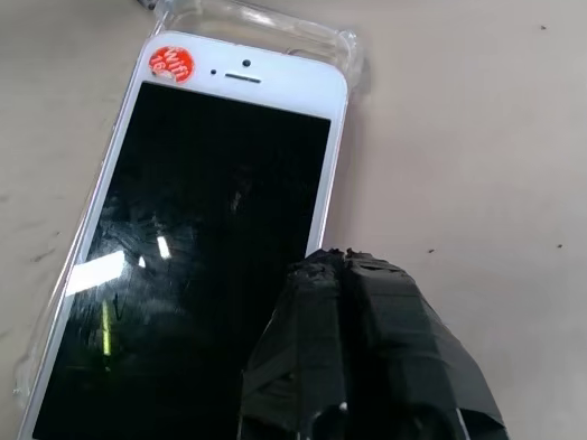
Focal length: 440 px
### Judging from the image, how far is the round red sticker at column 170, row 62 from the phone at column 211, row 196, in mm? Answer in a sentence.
I get 38 mm.

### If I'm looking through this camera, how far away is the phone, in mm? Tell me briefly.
Approximately 108 mm.

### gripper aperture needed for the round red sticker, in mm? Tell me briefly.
Around 11 mm across.

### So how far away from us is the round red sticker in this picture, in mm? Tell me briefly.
115 mm or so.

